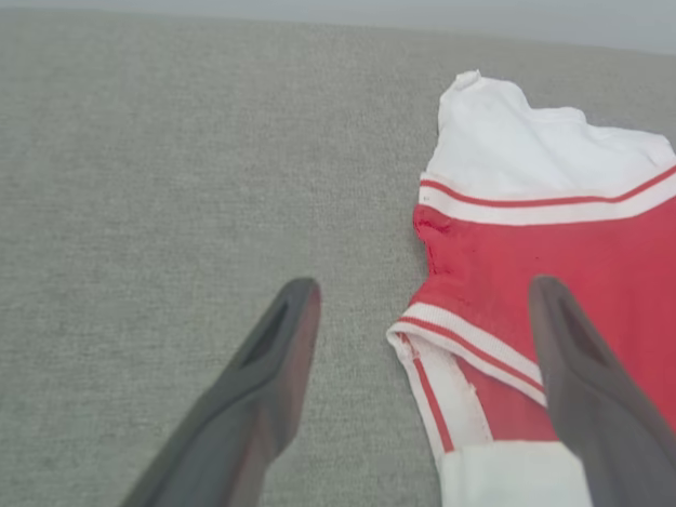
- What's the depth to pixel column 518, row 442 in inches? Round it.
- 7 inches.
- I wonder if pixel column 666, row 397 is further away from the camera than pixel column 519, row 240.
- Nope.
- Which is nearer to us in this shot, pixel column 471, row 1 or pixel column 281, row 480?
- Pixel column 281, row 480.
